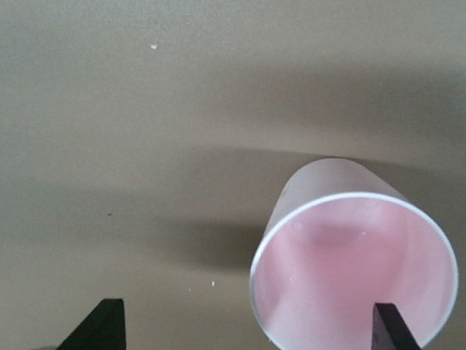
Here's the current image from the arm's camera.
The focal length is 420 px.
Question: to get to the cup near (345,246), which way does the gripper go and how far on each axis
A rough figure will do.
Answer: Right by 5 centimeters, up by 1 centimeter, forward by 8 centimeters

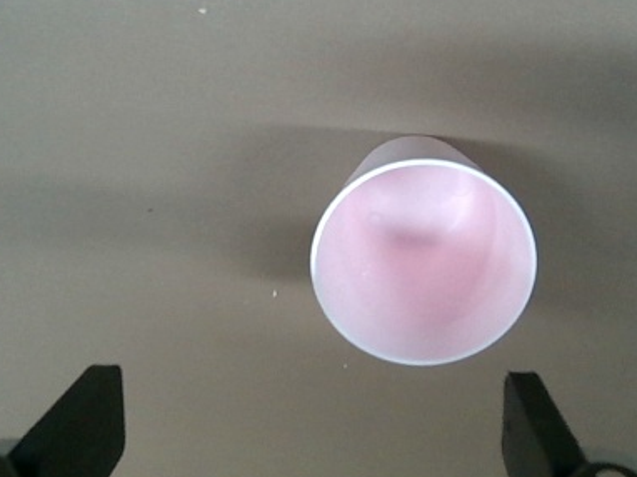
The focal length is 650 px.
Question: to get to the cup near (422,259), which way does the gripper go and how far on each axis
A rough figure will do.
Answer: Right by 4 centimeters, up by 1 centimeter, forward by 14 centimeters

